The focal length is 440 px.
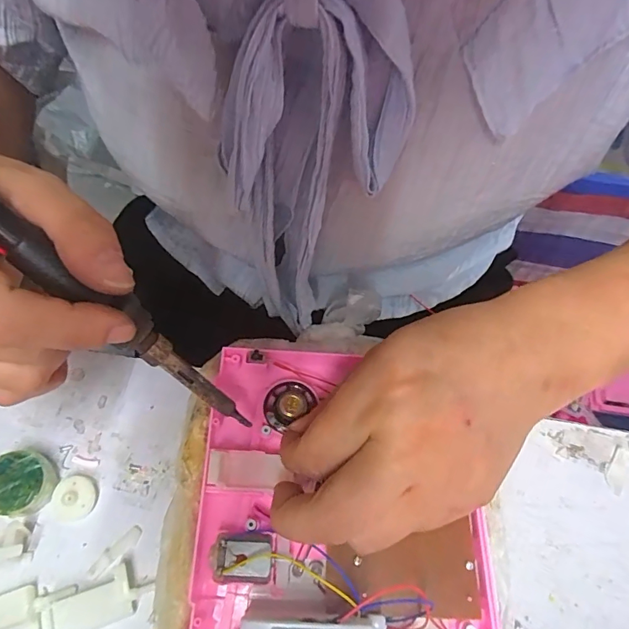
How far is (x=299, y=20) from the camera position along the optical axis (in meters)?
0.172

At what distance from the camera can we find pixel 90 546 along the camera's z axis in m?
0.221

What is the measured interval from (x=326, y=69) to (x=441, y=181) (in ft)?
0.256

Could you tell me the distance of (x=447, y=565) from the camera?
0.197 m

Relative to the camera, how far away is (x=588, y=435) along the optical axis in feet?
0.908

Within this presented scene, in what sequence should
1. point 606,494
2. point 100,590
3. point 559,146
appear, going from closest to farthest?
point 100,590
point 559,146
point 606,494

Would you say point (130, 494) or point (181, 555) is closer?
point (181, 555)

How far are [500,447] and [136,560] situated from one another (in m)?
0.188

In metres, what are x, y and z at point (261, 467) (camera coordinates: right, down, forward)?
(-0.026, 0.075, 0.210)

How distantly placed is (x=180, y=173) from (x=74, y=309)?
4.51 inches

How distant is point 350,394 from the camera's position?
174 millimetres

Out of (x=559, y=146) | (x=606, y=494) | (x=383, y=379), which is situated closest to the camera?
(x=383, y=379)

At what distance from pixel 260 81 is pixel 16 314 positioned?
0.403ft

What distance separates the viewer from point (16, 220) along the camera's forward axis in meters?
0.153

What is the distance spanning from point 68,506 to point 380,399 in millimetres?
182

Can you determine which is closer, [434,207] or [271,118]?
[271,118]

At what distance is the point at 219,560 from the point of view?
18.2 centimetres

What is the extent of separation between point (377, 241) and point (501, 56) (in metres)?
0.099

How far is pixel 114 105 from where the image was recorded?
0.233 m

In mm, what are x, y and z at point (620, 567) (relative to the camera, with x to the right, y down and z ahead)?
(166, 138, 239)

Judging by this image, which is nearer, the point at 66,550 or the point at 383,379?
the point at 383,379

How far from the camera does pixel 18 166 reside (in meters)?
0.167

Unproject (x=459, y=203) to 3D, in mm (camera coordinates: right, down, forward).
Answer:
(75, -57, 240)
